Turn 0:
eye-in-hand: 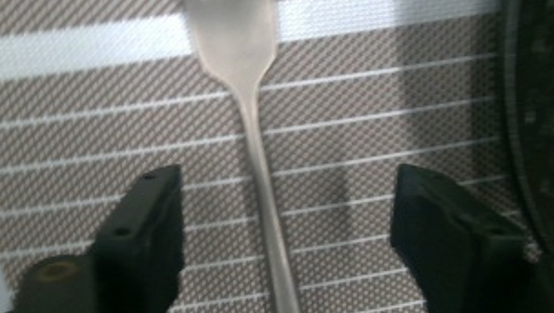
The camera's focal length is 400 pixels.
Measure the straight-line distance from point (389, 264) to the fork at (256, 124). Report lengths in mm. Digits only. 63
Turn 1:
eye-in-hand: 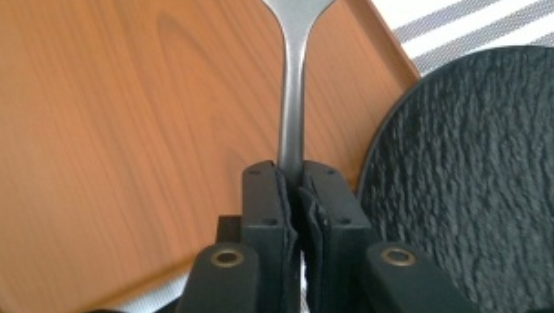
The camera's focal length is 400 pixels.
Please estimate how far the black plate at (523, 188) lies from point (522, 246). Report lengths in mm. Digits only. 32
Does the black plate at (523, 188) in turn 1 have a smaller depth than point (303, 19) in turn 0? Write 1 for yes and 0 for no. 0
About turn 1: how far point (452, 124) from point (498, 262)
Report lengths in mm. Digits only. 76
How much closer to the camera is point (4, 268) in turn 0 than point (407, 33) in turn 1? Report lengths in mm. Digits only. 146
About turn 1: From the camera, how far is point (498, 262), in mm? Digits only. 210
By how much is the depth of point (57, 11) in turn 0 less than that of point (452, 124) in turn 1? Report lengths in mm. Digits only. 115
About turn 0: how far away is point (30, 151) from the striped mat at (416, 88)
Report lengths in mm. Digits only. 115
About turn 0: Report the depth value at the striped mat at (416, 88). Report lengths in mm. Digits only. 122
